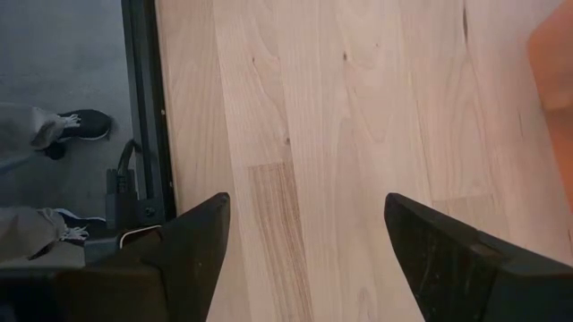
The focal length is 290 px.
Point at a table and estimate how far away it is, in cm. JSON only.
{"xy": [359, 134], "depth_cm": 20.4}
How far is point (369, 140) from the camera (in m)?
0.203
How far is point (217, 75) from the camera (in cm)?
21.6
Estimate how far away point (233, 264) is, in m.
0.208
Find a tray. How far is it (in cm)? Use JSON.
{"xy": [558, 62], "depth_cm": 16.8}
